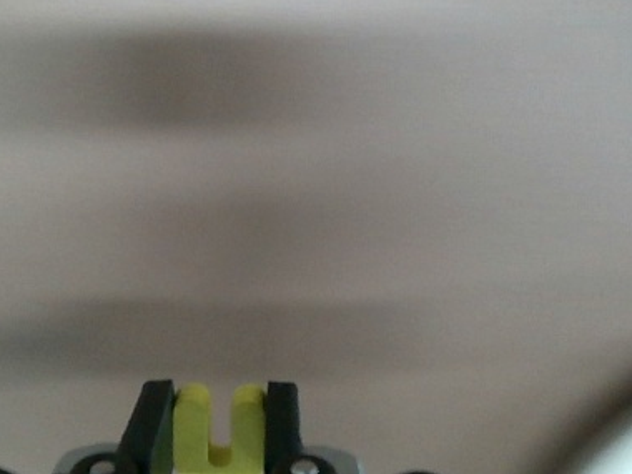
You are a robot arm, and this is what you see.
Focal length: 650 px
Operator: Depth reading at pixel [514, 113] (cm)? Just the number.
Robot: 20.1
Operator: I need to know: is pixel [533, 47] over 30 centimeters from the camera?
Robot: no
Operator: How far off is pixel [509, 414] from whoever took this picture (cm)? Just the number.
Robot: 23.4
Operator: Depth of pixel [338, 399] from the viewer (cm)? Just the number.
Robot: 22.6
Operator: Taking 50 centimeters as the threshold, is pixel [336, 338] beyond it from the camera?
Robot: no
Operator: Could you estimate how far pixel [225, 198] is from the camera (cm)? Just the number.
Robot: 20.0
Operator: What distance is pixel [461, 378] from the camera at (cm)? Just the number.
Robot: 22.8
